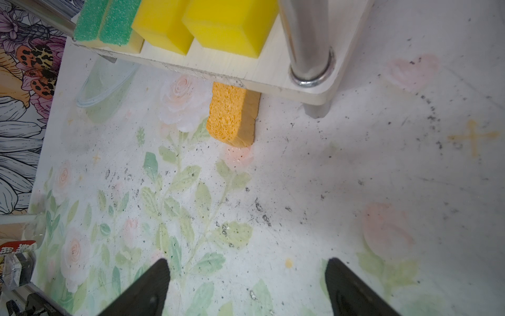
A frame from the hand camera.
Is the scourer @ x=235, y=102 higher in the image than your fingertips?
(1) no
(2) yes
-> (2)
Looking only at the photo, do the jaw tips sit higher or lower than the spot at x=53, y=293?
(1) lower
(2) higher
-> (2)
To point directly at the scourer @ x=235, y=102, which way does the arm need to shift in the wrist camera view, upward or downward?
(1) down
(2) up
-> (2)
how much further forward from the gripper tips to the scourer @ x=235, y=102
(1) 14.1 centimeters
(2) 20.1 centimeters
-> (1)
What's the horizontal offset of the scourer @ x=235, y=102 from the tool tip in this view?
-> left: 1.1 centimeters
